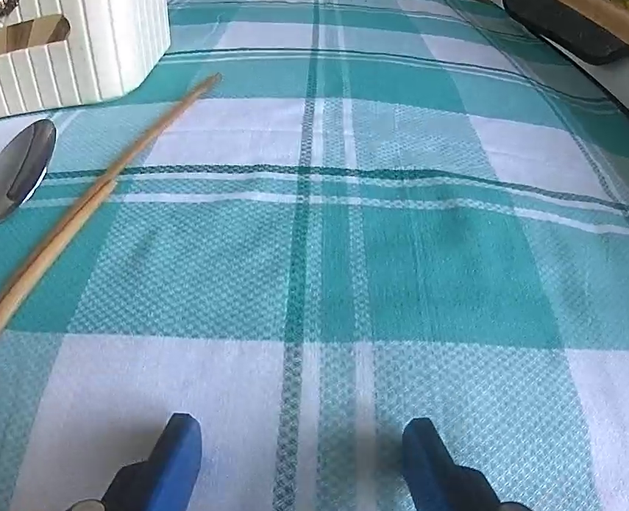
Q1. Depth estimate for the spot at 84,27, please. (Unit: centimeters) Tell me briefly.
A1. Approximately 22.3 cm.

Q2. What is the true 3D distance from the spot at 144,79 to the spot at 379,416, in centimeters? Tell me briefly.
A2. Looks like 27.3 cm.

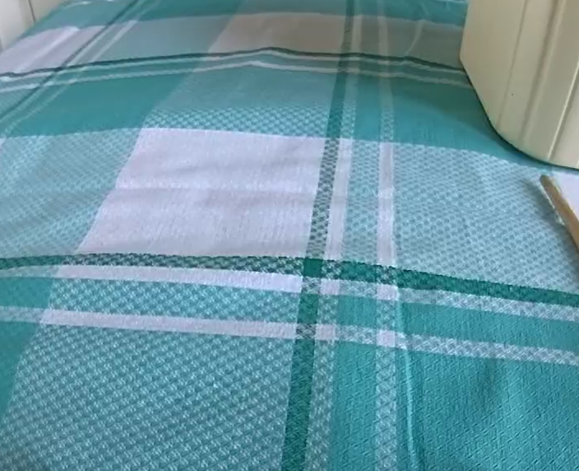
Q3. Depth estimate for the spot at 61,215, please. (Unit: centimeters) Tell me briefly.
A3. Approximately 17.7 cm.

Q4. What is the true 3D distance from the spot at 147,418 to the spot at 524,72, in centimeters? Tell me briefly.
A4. Looks like 18.8 cm.

